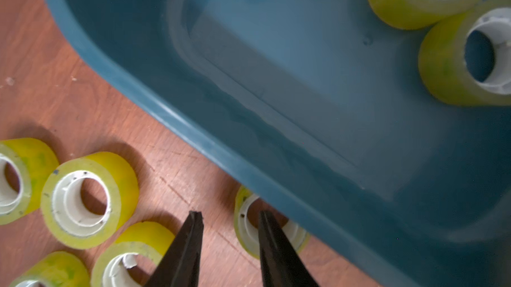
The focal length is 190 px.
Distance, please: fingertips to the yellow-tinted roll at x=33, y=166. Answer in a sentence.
The Euclidean distance from the gripper fingertips to the yellow-tinted roll at x=33, y=166 is 122 mm.
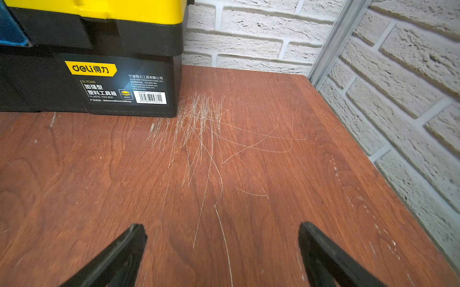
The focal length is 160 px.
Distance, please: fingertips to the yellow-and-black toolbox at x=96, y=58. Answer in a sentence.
The Euclidean distance from the gripper fingertips to the yellow-and-black toolbox at x=96, y=58 is 227 mm.
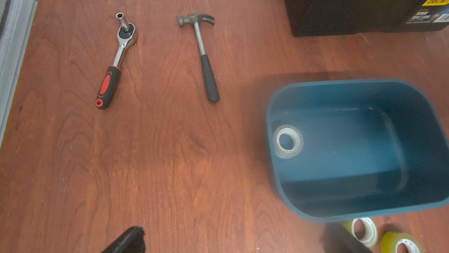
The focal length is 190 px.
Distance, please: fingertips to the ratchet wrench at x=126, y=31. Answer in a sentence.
The Euclidean distance from the gripper fingertips to the ratchet wrench at x=126, y=31 is 363 mm.
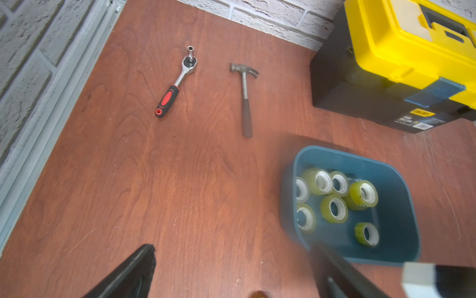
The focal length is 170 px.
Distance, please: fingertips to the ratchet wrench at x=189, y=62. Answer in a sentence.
The Euclidean distance from the gripper fingertips to the ratchet wrench at x=189, y=62 is 358 mm.
